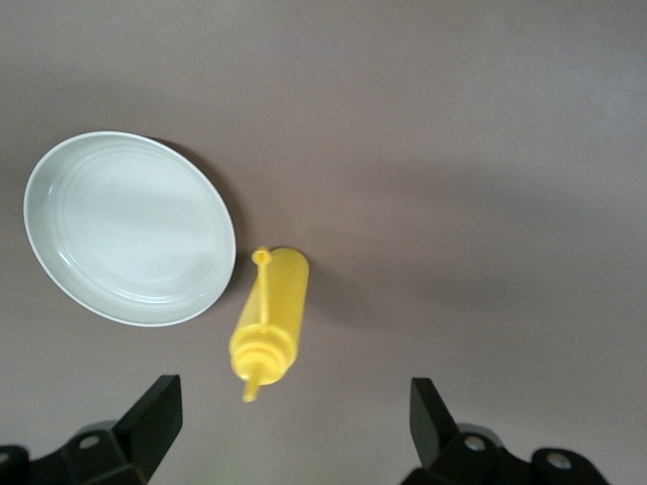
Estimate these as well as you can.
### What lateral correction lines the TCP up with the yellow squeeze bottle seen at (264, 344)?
3.0cm to the left.

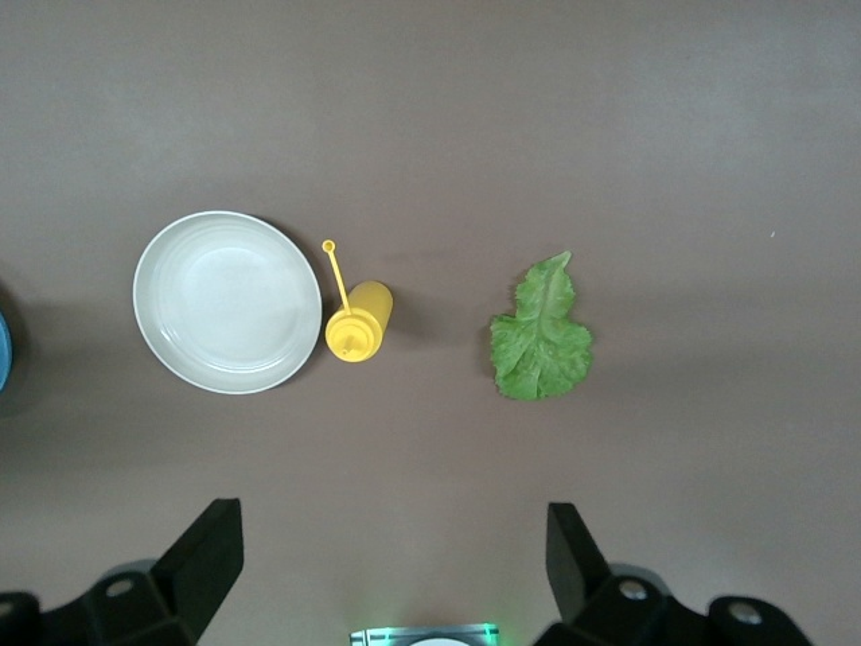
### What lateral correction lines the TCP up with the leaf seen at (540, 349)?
13.1cm to the right.

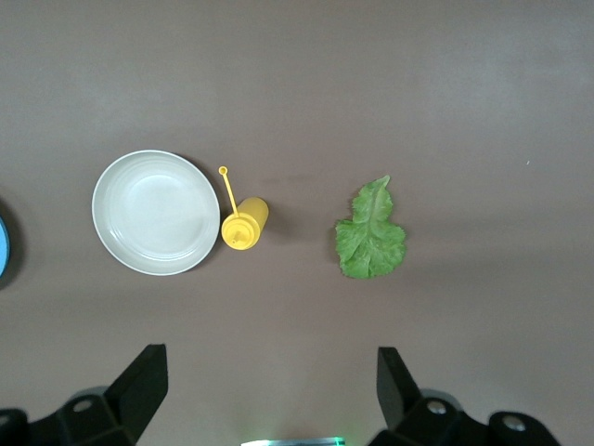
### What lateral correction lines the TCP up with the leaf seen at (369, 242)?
12.8cm to the right.

